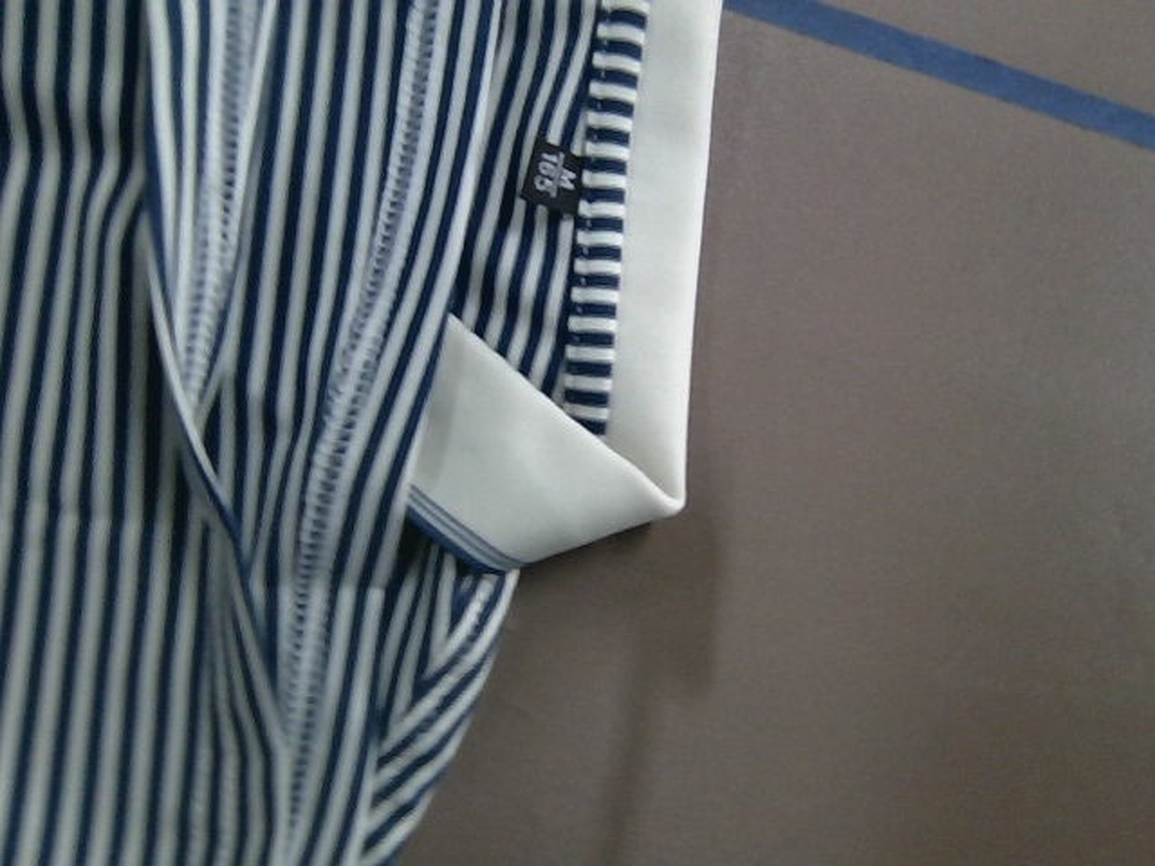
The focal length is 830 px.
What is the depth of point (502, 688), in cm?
19.3
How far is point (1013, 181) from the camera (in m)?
0.227
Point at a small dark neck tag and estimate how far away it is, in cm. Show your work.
Position in the image: (551, 184)
Edges: (547, 205), (563, 150)
Apparent span = √((563 - 547)² + (205 - 150)²) = 57 px
Actual span ≈ 1.4 cm
Depth = focal length · actual span / apparent span = 830 · 1.4 / 57 = 20.4 cm
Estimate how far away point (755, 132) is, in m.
0.212
